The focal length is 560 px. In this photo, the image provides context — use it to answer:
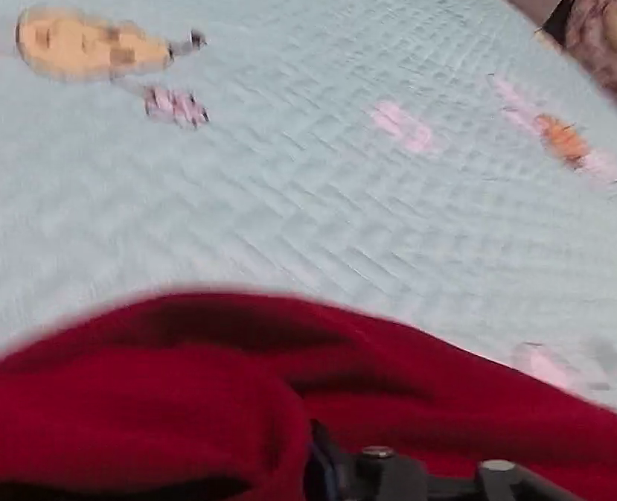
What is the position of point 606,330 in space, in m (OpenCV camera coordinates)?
(0.200, 0.047, 0.326)

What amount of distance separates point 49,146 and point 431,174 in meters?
0.224

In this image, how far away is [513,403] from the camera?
0.189 metres

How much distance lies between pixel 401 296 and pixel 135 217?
0.395 ft

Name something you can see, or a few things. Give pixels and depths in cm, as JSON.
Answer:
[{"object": "soft dark red knitted garment", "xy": [173, 387], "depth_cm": 12.4}]

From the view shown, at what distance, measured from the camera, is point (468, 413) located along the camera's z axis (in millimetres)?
174

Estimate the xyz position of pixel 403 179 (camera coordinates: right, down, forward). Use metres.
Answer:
(0.055, -0.041, 0.318)

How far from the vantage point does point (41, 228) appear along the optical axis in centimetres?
18.3

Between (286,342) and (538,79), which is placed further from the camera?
(538,79)

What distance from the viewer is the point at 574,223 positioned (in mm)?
409

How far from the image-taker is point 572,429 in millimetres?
186

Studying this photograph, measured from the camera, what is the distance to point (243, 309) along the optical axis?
5.96 inches

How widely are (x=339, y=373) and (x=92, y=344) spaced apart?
0.072m

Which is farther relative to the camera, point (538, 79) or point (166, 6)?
point (538, 79)

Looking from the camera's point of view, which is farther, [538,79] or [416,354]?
[538,79]

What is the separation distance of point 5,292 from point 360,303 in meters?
0.140

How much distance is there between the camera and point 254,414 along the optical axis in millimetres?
123

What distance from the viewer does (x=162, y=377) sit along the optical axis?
0.414 ft
